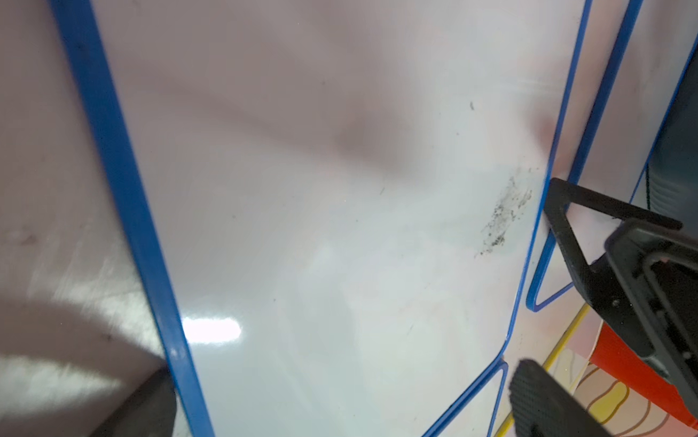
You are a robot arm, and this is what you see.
Question: What's the camera's distance to the surface at (x=390, y=90) (inches)? No need to be exact. Use a full sentence.
Answer: From the lens, the surface at (x=390, y=90) is about 4 inches away.

Question: From where this photo was taken, how far away is the surface at (x=304, y=416) (inches)? No need to be exact. Use a full sentence.
Answer: In this image, the depth of the surface at (x=304, y=416) is roughly 6 inches.

Question: Compute the depth of the surface at (x=490, y=390) in camera coordinates. Use inches. No need to be exact. Use a full sentence.
Answer: Relative to the camera, the surface at (x=490, y=390) sits at a depth of 12 inches.

Question: what depth is the surface at (x=171, y=61) at
Use inches. No need to be exact. Use a full sentence.
Answer: From the lens, the surface at (x=171, y=61) is about 3 inches away.

Question: For my depth test, please say which of the surface at (x=674, y=151) and the surface at (x=160, y=91) is the farther object. Use a full sentence.
Answer: When the surface at (x=674, y=151) and the surface at (x=160, y=91) are compared by camera distance, the farther is the surface at (x=674, y=151).

Question: Taking depth into account, what's the distance between the surface at (x=304, y=416) and the surface at (x=160, y=91) (inches)? No need to be exact. Use a full sentence.
Answer: Measured point to point, the surface at (x=304, y=416) and the surface at (x=160, y=91) are 5 inches apart.

Question: The surface at (x=674, y=151) to the surface at (x=490, y=390), how far (inches)? No need to be exact. Use a full sentence.
Answer: The surface at (x=674, y=151) and the surface at (x=490, y=390) sit about 12 inches from each other.

